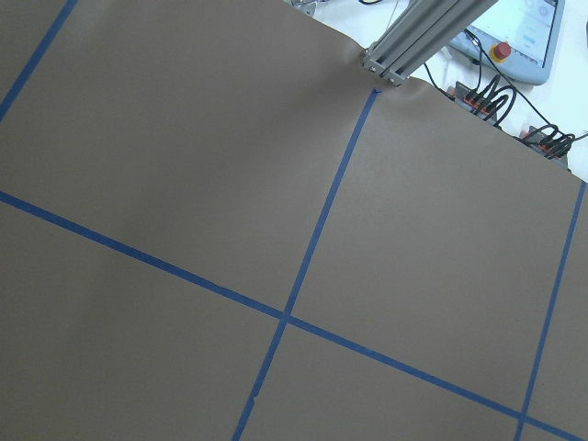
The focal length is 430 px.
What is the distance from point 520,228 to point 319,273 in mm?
343

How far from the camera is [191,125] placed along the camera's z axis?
54.2cm

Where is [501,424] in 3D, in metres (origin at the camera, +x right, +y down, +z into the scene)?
(0.298, 0.290, 0.613)

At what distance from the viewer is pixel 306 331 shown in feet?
1.803

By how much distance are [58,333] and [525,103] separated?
87.0 centimetres

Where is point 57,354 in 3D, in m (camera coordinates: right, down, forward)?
(-0.259, 0.143, 0.466)

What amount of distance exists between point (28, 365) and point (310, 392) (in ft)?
1.056

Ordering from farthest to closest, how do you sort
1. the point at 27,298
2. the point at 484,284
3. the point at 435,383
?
the point at 484,284, the point at 435,383, the point at 27,298

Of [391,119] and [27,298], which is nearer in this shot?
[27,298]

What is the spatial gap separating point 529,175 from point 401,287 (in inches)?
11.72

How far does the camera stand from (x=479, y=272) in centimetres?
63.7

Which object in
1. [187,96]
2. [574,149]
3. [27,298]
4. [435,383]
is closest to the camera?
[27,298]

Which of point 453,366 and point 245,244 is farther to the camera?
point 453,366

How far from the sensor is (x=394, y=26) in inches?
21.20

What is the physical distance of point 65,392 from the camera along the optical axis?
0.463m

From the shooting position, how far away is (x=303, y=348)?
1.789ft

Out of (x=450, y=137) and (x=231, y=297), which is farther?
(x=450, y=137)

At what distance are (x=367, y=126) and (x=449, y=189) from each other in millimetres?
158

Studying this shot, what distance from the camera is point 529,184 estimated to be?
0.685 meters

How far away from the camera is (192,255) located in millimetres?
521

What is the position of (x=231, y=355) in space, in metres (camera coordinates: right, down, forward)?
(-0.076, 0.160, 0.519)

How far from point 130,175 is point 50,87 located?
0.445 feet

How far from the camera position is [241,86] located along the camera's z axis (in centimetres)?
56.7
